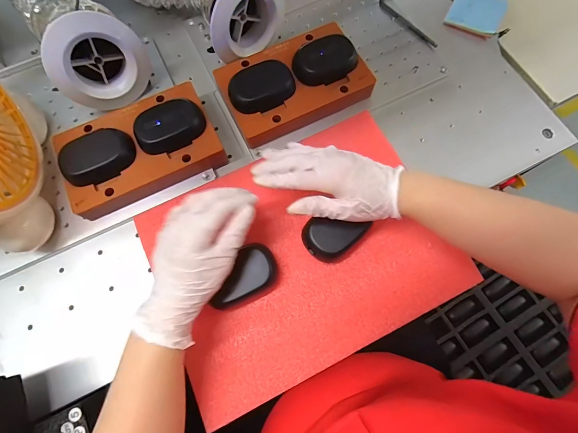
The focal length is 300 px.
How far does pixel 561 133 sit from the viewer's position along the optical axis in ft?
1.35

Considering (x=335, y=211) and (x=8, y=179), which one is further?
(x=8, y=179)

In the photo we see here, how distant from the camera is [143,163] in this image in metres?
0.37

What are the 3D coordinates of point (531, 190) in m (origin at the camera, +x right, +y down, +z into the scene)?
(1.058, -0.113, 1.303)

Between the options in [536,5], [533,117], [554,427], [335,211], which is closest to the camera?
[554,427]

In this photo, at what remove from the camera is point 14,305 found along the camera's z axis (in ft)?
1.20

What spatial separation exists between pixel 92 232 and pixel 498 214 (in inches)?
18.03

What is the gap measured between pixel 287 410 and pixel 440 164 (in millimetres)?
384

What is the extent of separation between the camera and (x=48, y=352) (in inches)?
13.79

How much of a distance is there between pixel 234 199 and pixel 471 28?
0.47 m

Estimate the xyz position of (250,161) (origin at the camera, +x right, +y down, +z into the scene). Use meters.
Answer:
(-0.053, -0.075, 0.407)

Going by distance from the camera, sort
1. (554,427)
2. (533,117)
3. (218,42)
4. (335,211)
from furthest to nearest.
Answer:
(533,117) > (218,42) > (335,211) > (554,427)

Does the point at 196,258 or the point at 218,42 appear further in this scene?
the point at 218,42

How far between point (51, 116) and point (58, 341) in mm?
313

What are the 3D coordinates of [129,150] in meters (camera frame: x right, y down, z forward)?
(-0.200, -0.083, 0.374)

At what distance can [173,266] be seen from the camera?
0.26 metres

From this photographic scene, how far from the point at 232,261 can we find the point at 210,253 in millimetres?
28

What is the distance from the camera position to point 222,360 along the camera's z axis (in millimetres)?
328

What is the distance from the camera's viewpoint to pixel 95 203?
0.36 metres

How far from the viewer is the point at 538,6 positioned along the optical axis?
514 mm

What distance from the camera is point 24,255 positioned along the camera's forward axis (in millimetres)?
372

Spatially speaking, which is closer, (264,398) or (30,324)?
(264,398)

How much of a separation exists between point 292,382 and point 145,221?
260 millimetres
